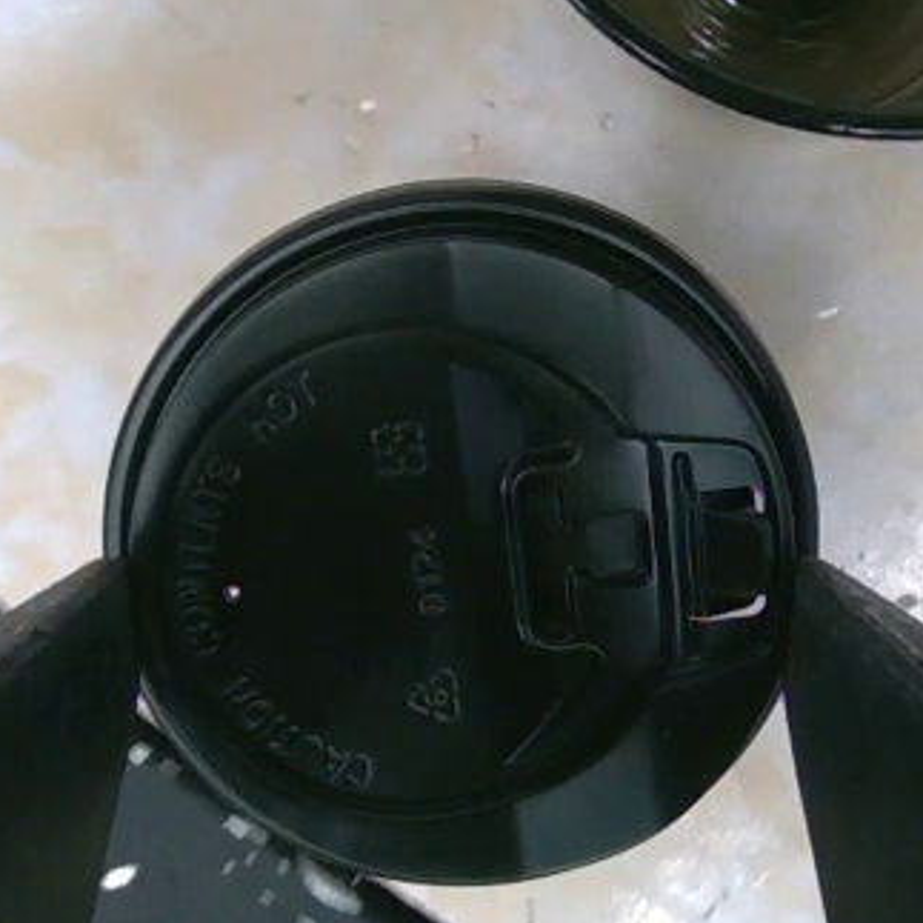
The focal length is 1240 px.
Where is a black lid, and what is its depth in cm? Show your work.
Position in the image: (464, 484)
Edge pixels: (380, 196), (551, 869)
Size in the image = sqrt((551 - 380)^2 + (869 - 196)^2) = 694 px
Actual size ≈ 8.2 cm
Depth = focal length * actual size / size in the image = 1240 * 8.2 / 694 = 14.7 cm
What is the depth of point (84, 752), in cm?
12.3
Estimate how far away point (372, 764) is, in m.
0.15
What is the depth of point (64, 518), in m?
0.23
